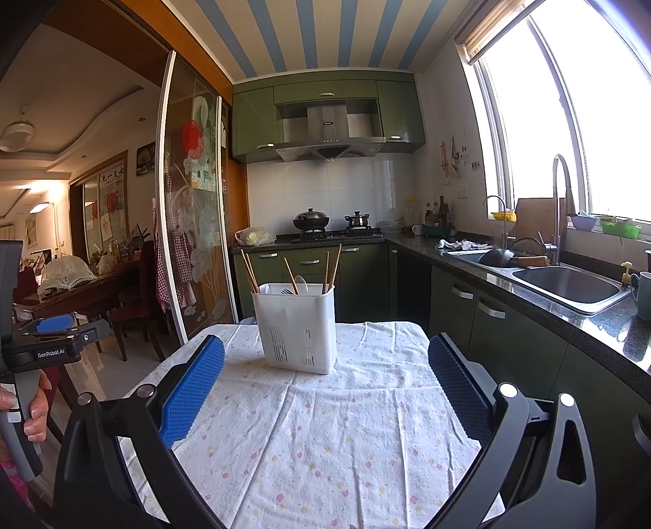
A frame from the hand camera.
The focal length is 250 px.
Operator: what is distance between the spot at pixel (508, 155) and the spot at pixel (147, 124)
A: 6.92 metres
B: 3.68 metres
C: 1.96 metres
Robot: B
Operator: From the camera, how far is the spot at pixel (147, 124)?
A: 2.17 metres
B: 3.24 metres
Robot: A
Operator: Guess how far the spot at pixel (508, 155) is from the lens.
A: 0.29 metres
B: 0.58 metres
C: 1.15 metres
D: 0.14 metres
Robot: C
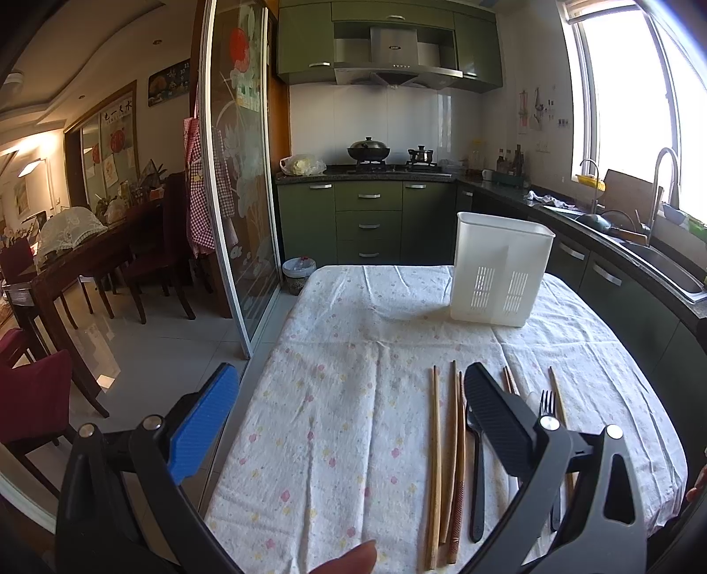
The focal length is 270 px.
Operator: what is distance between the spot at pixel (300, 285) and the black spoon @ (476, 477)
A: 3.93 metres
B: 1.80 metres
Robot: B
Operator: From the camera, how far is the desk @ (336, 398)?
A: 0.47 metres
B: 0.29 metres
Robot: B
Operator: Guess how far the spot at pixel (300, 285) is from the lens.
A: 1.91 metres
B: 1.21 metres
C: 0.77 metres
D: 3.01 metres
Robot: A
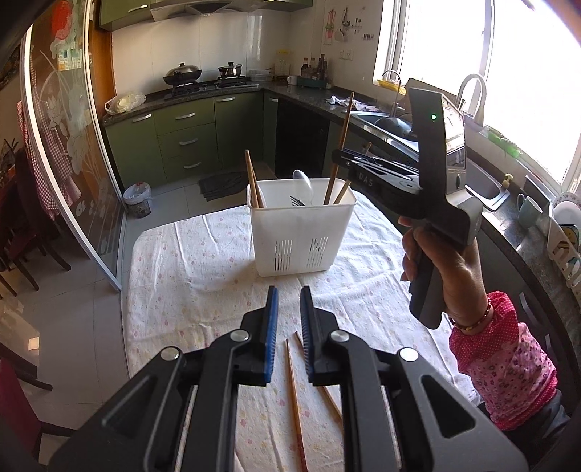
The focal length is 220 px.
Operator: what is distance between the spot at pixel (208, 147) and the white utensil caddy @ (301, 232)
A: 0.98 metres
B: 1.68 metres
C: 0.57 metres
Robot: B
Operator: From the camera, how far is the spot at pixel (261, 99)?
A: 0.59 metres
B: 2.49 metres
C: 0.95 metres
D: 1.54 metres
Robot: D
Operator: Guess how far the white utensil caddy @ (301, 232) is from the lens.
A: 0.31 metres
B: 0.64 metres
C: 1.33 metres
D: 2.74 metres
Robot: A
